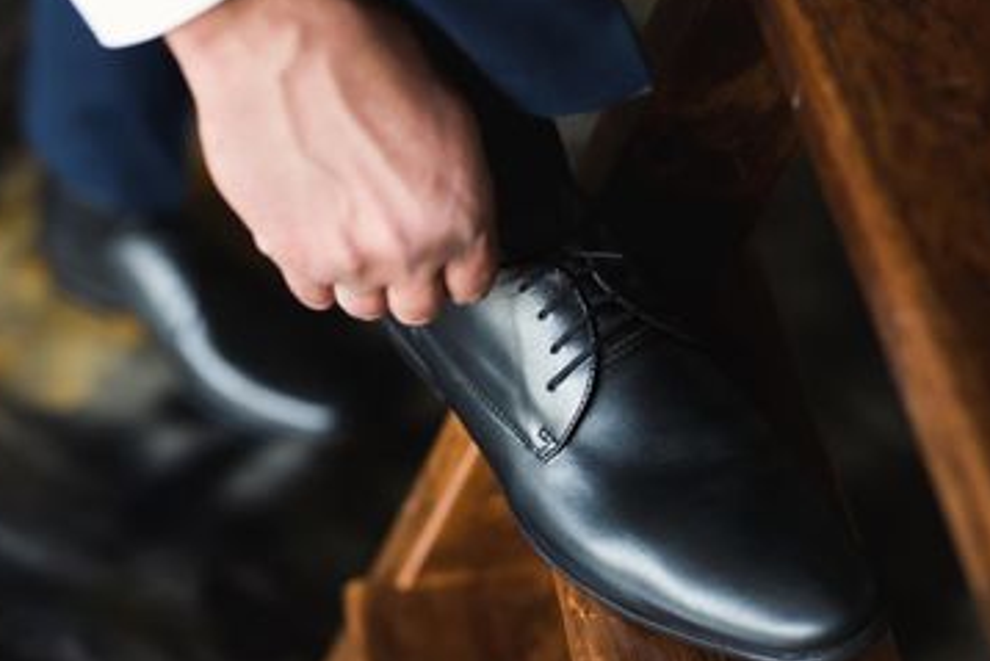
**Width across the black leather shoe seen at [645, 468], please. (in meters) Roughly is fine. Tell me briefly.**
The width of the black leather shoe seen at [645, 468] is 0.09 metres.

